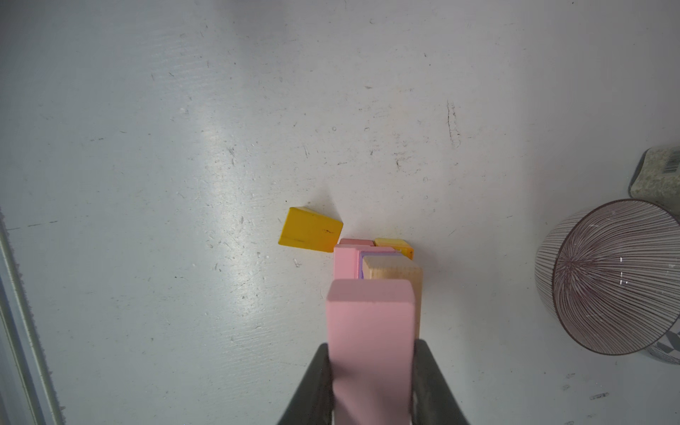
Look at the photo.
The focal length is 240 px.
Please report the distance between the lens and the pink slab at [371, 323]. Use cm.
Somewhere near 7.8 cm.
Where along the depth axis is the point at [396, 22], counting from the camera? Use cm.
Roughly 21.9 cm.
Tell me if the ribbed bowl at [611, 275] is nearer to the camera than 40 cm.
Yes.
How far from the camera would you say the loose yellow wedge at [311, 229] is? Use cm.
Maybe 20.2 cm.
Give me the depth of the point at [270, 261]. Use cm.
It's about 22.5 cm away.
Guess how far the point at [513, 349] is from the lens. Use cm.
I'd say 24.0 cm.
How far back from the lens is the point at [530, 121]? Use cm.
Close to 22.9 cm.
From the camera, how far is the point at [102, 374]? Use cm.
Its depth is about 22.2 cm.
